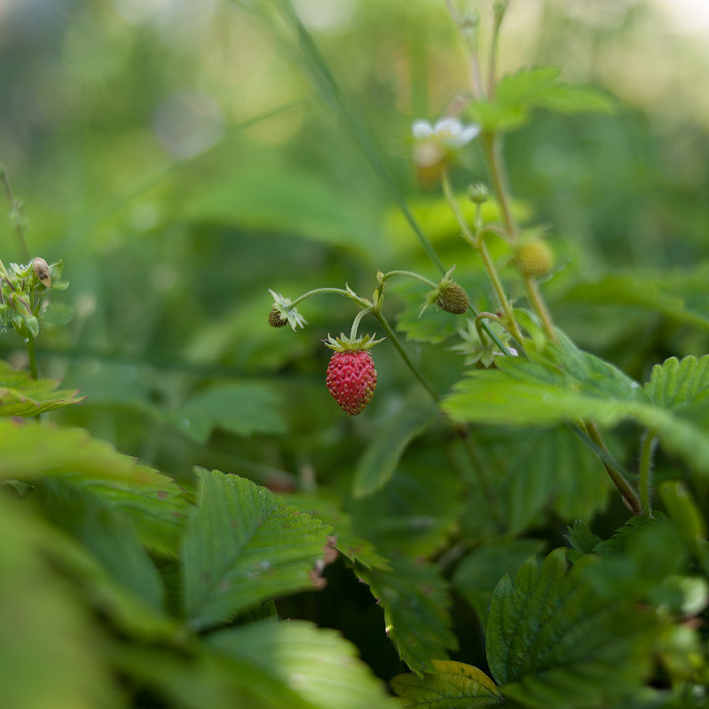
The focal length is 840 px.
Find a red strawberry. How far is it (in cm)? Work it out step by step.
Location: (351, 373)
Opposite edges: (349, 337), (353, 415)
Apparent span = sqrt((353 - 349)^2 + (415 - 337)^2) = 78 px
Real span: about 1.4 cm
Distance from the camera = focal length * real span / apparent span = 840 * 1.4 / 78 = 15.1 cm
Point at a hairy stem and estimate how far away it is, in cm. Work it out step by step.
Location: (482, 477)
Opposite edges: (460, 424), (504, 531)
Apparent span = sqrt((504 - 460)^2 + (531 - 424)^2) = 116 px
Real span: about 2.5 cm
Distance from the camera = focal length * real span / apparent span = 840 * 2.5 / 116 = 18.1 cm
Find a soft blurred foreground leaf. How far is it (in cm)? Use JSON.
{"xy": [699, 426], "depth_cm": 12.3}
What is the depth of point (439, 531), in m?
0.17
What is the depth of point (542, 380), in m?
0.14
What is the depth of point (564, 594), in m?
0.13
